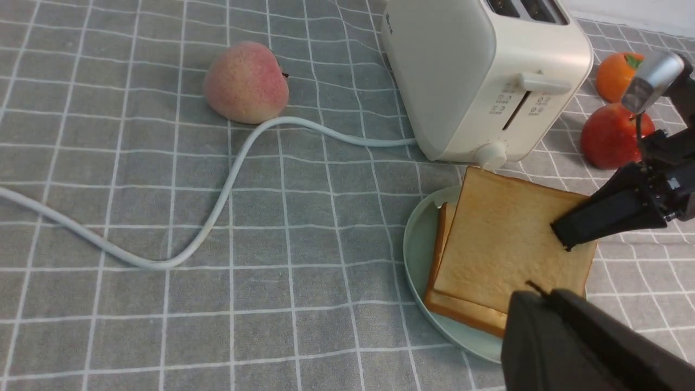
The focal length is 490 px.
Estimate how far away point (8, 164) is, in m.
0.38
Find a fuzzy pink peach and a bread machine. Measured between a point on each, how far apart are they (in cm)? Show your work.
Fuzzy pink peach: pixel (245, 83), depth ≈ 43.8 cm
Bread machine: pixel (491, 57), depth ≈ 40.1 cm
Offset across the image ≈ 20.9 cm
Depth offset = 43.8 − 40.1 = 3.7 cm
Straight-line distance = √(offset across the image² + depth offset²) = √(20.9² + 3.7²) = 21.2 cm
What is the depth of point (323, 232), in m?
0.44
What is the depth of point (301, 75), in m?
0.54
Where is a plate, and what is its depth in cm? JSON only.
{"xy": [467, 337], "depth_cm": 40.8}
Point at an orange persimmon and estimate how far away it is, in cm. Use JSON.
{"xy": [619, 65], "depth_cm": 65.4}
